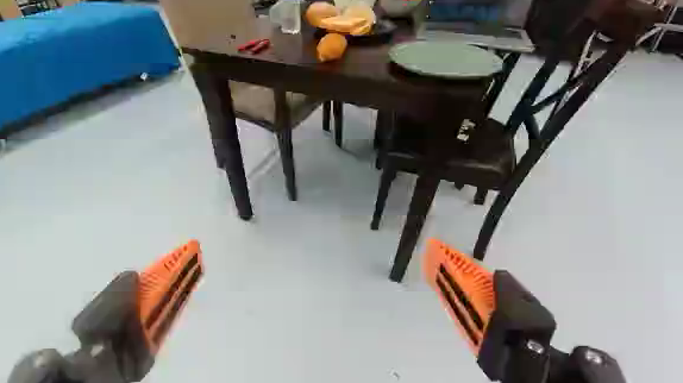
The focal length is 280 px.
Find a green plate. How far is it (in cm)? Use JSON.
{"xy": [445, 58], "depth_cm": 66.6}
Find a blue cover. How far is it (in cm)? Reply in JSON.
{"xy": [39, 70], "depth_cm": 166.1}
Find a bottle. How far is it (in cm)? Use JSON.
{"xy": [290, 2], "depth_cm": 82.1}
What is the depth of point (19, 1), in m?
4.558
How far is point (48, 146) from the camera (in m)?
1.650
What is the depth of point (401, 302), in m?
0.928
